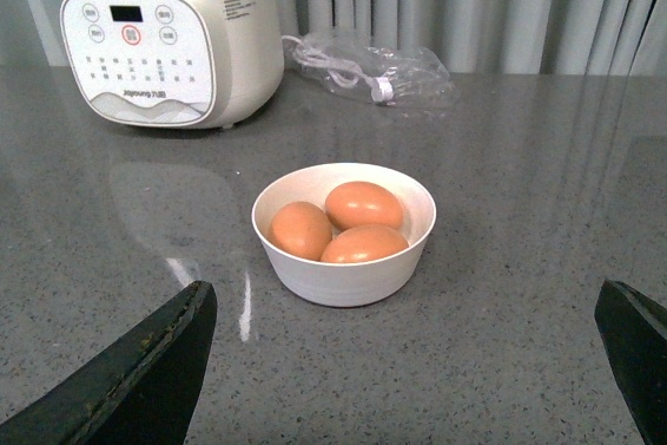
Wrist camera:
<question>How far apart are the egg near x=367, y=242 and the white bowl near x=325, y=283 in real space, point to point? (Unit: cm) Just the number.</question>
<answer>3.4</answer>
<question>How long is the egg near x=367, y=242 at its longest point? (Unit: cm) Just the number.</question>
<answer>4.9</answer>
